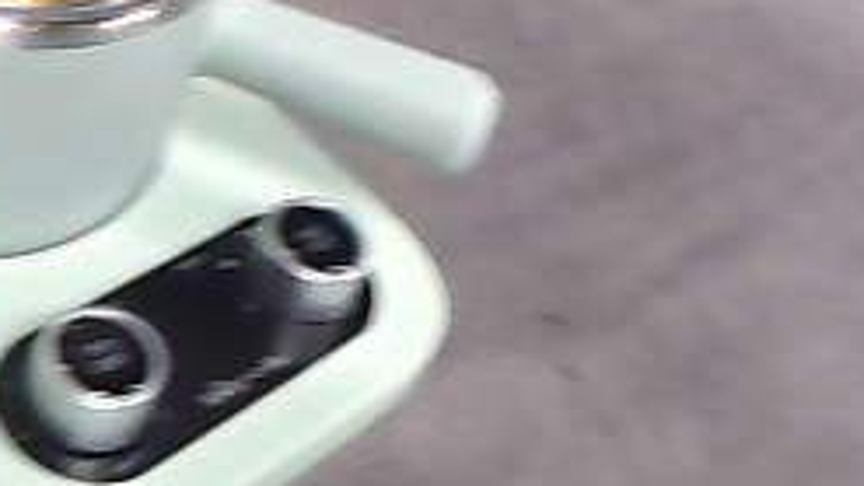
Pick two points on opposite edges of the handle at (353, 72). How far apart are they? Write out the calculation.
True size ≈ 2.8 cm
Opposite edges: (336, 124), (367, 31)
Size in pixels = √((367 - 336)² + (124 - 31)²) = 98 px
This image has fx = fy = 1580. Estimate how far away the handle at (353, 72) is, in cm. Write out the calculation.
Depth = focal length · true size / size in pixels = 1580 · 2.8 / 98 = 45.1 cm
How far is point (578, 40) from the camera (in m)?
0.697
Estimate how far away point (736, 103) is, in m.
0.701
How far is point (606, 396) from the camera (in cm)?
55.3
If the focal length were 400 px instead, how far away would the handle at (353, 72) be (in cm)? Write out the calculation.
Depth = focal length · true size / size in pixels = 400 · 2.8 / 98 = 11.4 cm
